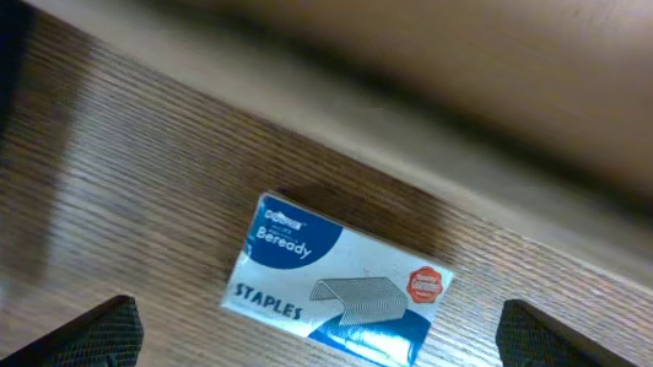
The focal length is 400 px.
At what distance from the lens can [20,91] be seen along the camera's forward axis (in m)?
0.105

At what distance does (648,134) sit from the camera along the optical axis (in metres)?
0.117

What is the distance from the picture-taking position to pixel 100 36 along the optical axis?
0.105 m

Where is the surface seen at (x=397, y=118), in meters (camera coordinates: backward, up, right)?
(-0.112, 0.018, 0.020)

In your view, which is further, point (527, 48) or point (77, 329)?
point (527, 48)

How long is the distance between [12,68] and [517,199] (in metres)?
0.142

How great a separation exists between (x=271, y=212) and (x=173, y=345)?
0.171ft

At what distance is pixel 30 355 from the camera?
0.211 feet

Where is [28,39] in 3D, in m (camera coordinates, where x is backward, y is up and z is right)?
(-0.103, 0.039, -0.080)

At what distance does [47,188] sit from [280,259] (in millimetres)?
68

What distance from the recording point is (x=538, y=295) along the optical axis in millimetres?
120

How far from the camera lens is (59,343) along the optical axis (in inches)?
2.70

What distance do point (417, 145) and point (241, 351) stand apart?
7.8 centimetres

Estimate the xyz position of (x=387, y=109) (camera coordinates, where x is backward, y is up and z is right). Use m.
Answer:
(-0.111, 0.021, 0.017)

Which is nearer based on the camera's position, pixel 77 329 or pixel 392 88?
pixel 77 329

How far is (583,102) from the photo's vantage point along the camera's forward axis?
115 mm

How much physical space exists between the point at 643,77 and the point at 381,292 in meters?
0.099

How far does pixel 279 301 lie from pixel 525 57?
0.313ft

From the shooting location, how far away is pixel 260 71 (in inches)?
4.27

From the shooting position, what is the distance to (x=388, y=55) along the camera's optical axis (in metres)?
0.110

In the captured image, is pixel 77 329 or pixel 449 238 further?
pixel 449 238
